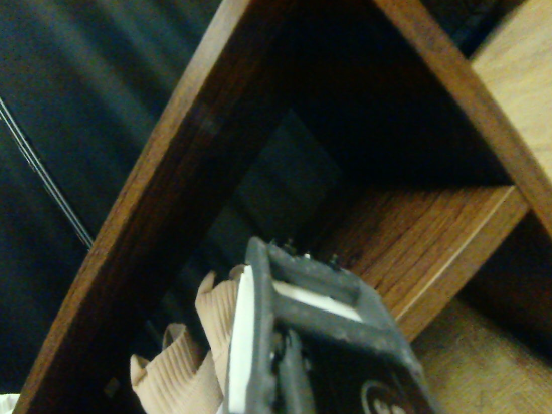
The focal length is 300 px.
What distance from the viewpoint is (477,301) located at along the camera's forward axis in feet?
0.85

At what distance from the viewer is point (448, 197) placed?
17.2 centimetres

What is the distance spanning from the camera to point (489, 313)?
246mm

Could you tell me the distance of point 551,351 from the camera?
198mm

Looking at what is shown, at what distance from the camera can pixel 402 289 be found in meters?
0.15
